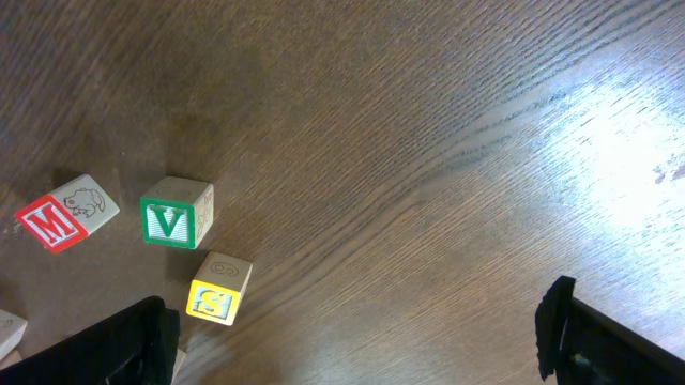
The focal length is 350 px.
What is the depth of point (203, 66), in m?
0.185
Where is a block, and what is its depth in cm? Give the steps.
Pixel: (177, 203)
Opposite edges: (140, 207), (213, 217)
Apparent size = sqrt((213 - 140)**2 + (217 - 207)**2) = 74 px
Physical size ~ 4.0 cm
Distance = focal length * physical size / apparent size = 350 * 4.0 / 74 = 18.9 cm
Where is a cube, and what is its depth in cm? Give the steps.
Pixel: (219, 282)
Opposite edges: (208, 319), (227, 256)
Apparent size = sqrt((227 - 208)**2 + (319 - 256)**2) = 66 px
Physical size ~ 4.1 cm
Distance = focal length * physical size / apparent size = 350 * 4.1 / 66 = 21.7 cm
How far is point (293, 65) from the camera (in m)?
0.184
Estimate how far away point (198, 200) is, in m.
0.194
